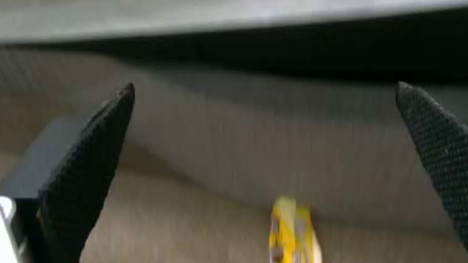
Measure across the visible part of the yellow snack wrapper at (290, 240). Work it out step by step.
Actual size ≈ 7.2 cm
Edge pixels: (269, 240), (317, 240)
Size in pixels = 317 − 269 = 48 px
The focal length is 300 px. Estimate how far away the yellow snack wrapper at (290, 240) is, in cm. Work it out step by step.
Depth = focal length × actual size / size in pixels = 300 × 7.2 / 48 = 45.0 cm
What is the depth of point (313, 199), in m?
0.432
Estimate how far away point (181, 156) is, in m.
0.474
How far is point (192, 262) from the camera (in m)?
0.448
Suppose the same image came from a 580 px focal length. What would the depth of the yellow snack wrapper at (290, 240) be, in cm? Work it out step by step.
Depth = focal length × actual size / size in pixels = 580 × 7.2 / 48 = 87.0 cm
